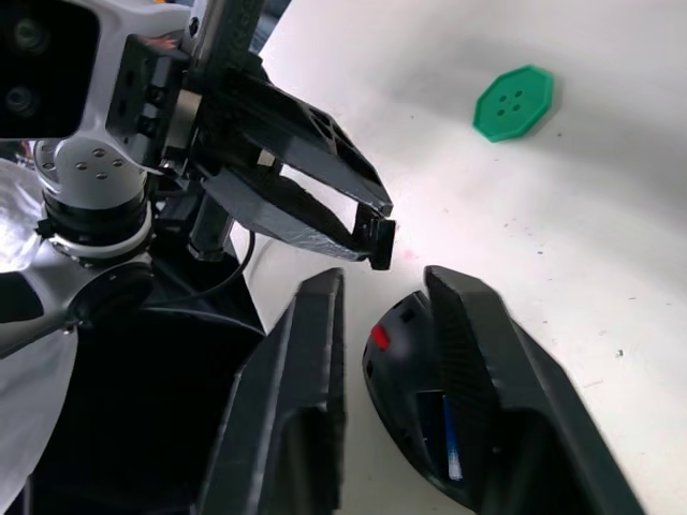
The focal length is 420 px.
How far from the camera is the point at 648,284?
16.2cm

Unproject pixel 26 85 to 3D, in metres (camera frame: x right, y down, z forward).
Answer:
(-0.088, -0.047, 0.116)

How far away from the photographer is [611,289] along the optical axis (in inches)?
6.72

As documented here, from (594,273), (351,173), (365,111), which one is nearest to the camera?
(351,173)

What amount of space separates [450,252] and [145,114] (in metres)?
0.167

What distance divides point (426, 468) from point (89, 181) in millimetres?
227

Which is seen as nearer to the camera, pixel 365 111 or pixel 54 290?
pixel 54 290

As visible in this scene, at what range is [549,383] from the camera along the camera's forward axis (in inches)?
2.48

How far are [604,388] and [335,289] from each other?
0.444 feet

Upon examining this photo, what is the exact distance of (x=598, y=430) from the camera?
0.061m

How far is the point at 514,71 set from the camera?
24.0cm

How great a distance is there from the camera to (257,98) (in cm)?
12.6

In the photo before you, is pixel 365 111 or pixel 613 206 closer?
pixel 613 206

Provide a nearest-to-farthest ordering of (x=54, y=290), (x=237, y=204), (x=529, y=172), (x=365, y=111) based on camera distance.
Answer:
(x=237, y=204) < (x=529, y=172) < (x=54, y=290) < (x=365, y=111)

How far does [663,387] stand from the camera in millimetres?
147

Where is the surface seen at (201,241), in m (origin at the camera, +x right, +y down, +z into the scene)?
(-0.051, -0.004, 0.151)

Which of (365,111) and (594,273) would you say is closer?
(594,273)

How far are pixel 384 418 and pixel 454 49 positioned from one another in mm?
247

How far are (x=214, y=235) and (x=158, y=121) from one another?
0.043 metres

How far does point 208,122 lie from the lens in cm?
13.1

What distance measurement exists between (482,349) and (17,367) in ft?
1.271

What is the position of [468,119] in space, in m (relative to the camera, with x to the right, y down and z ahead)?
(0.078, -0.083, 0.260)

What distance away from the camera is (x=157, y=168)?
135 mm
